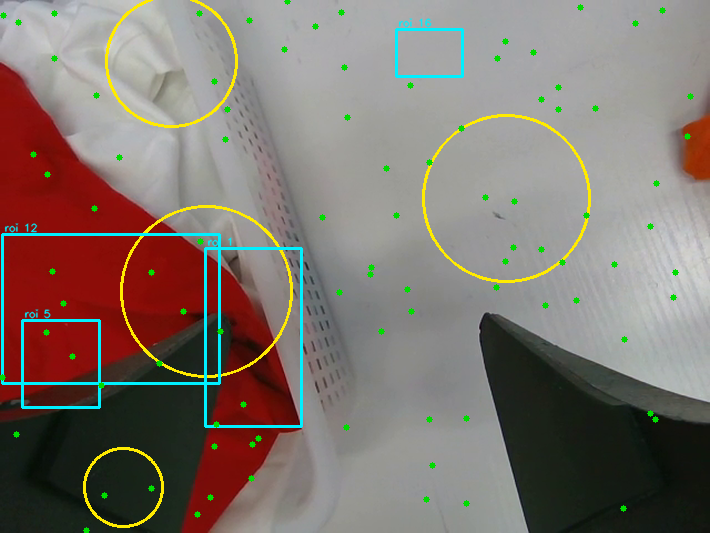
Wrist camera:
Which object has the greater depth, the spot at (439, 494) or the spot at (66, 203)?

The spot at (439, 494)

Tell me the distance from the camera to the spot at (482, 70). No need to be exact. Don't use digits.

Twenty-six centimetres

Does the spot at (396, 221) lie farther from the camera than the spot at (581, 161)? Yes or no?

Yes

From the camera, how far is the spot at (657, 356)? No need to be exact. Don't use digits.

Twenty-two centimetres

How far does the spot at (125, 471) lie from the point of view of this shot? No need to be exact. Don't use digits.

Eight centimetres

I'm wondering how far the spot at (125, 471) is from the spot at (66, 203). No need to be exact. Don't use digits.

Fifteen centimetres

